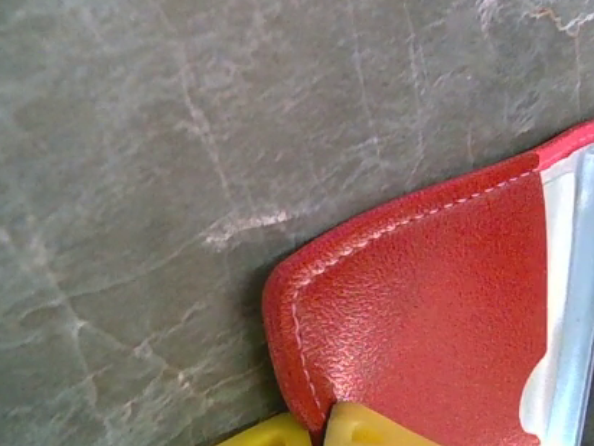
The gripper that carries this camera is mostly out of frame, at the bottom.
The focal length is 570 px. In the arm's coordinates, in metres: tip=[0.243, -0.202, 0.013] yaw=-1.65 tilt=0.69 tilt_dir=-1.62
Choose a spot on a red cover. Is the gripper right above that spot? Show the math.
Red cover: at (407, 313)
Where the gripper would land: (314, 427)
Gap right in the image ≈ 0.015 m
Gap up in the image ≈ 0.019 m
Image right, in the arm's axes = (cos(yaw), sin(yaw)) = (cos(-1.65), sin(-1.65)) = (-0.079, -0.997)
Image up, in the arm's axes = (-sin(yaw), cos(yaw)) = (0.997, -0.079)
Move = gap right × image right + gap up × image up = 0.015 × (-0.079, -0.997) + 0.019 × (0.997, -0.079) = (0.018, -0.016) m
New position = tip + move = (0.243, -0.202) + (0.018, -0.016) = (0.261, -0.218) m
Distance to move = √(0.018² + (-0.016)²) = 0.024 m
Lined up (within 0.02 m)? 0.024 ≥ 0.02, so no
